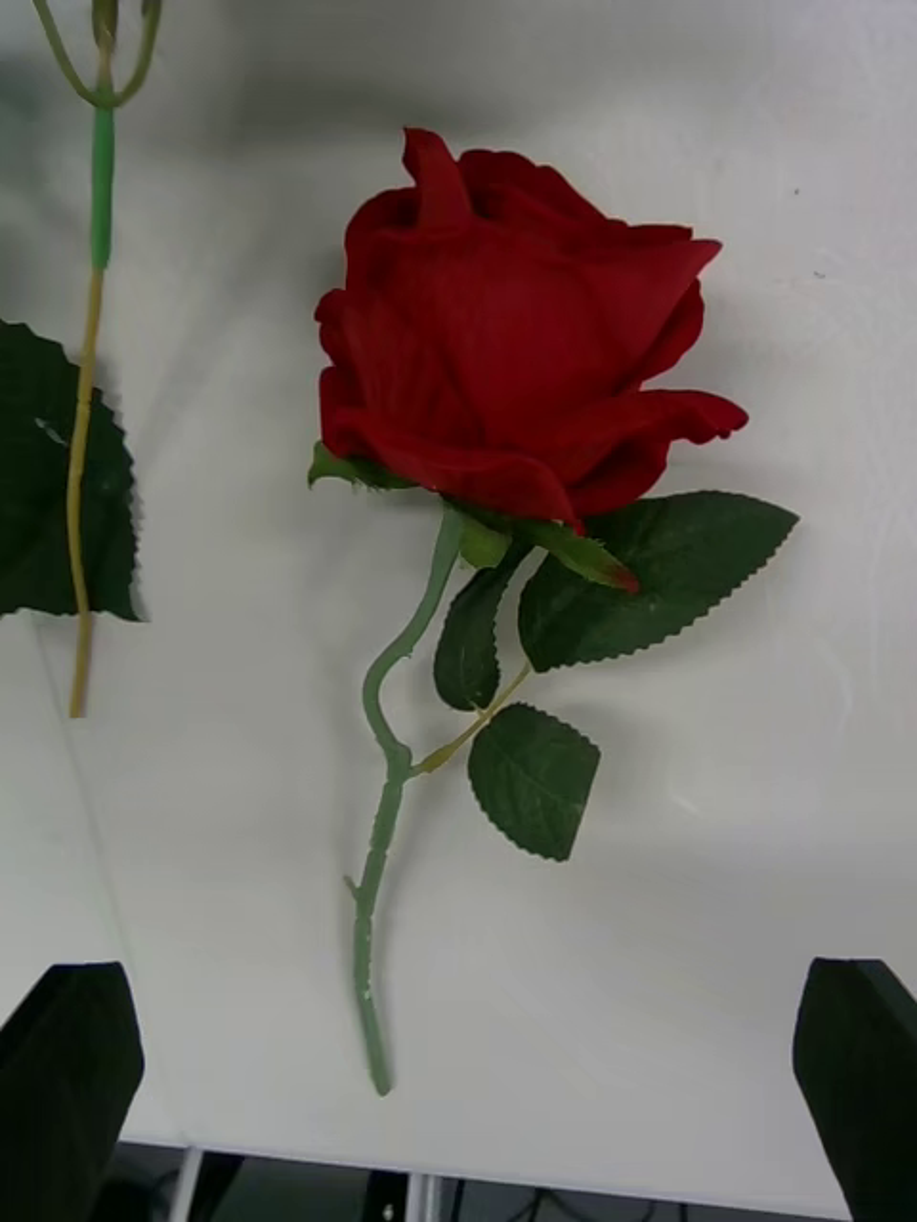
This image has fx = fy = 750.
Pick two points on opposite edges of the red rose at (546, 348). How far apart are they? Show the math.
Physical size ≈ 7.8 cm
Opposite edges: (347, 276), (744, 420)
Apparent size = √((744 − 347)² + (420 − 276)²) = 422 px
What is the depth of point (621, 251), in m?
0.13
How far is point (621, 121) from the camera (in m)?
0.16
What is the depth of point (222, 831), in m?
0.25
